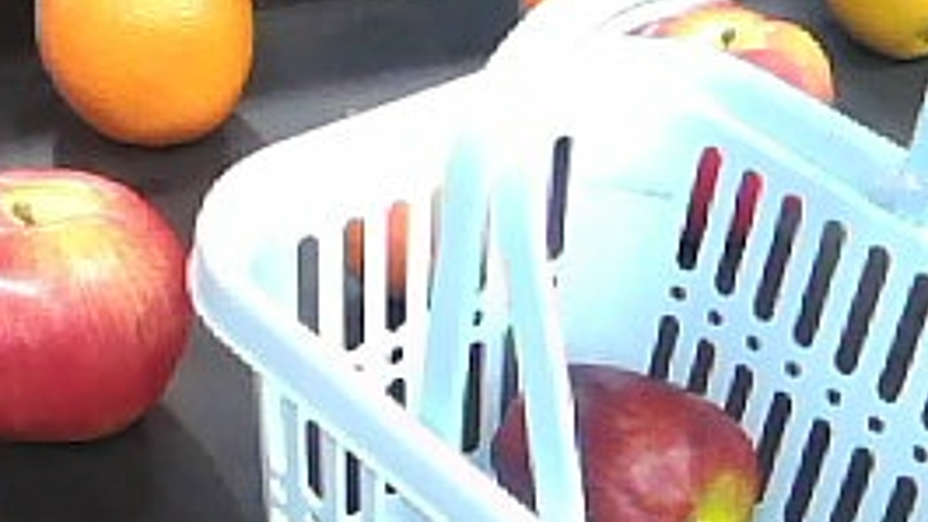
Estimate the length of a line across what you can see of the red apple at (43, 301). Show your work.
True size ~ 9.1 cm
Endpoints: (43, 169), (43, 439)
Size in the image = 439 - 169 = 270 px
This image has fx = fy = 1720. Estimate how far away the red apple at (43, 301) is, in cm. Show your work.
Depth = focal length * true size / size in the image = 1720 * 9.1 / 270 = 58.0 cm
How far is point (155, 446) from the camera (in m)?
0.597
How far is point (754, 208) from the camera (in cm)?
56.5
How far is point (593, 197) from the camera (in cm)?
55.2
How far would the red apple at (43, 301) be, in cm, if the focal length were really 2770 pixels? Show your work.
Depth = focal length * true size / size in the image = 2770 * 9.1 / 270 = 93.4 cm
